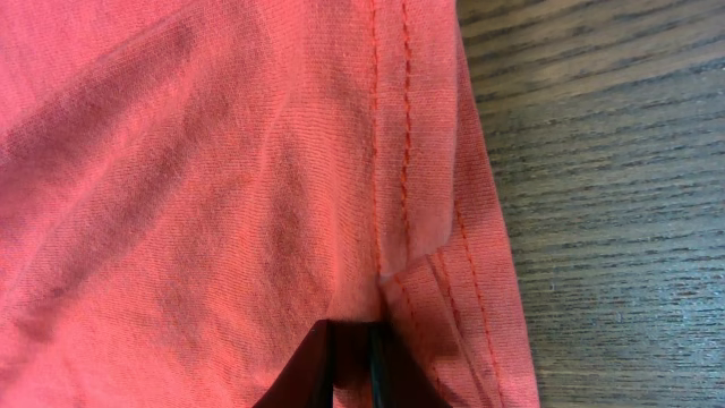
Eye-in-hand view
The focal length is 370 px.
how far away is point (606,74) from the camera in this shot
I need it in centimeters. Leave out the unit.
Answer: 7.0
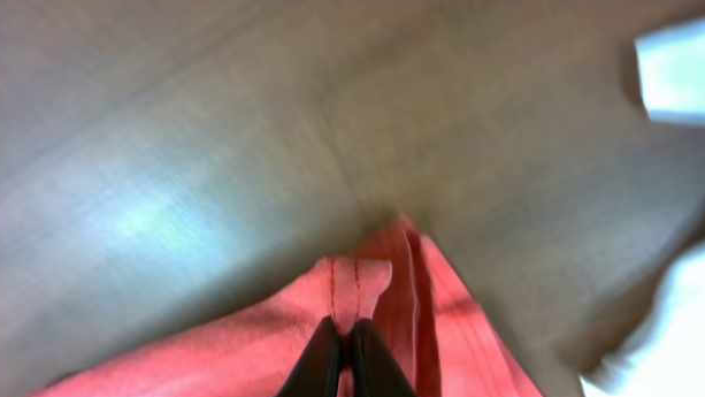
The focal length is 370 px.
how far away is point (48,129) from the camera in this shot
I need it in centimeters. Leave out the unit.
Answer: 23.6
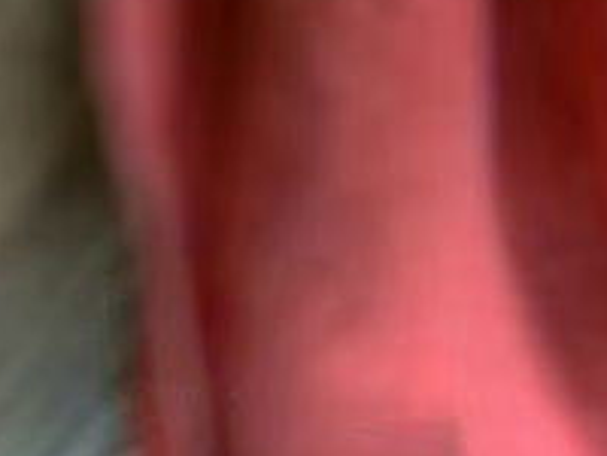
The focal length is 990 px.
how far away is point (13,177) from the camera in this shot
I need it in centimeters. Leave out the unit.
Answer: 11.1
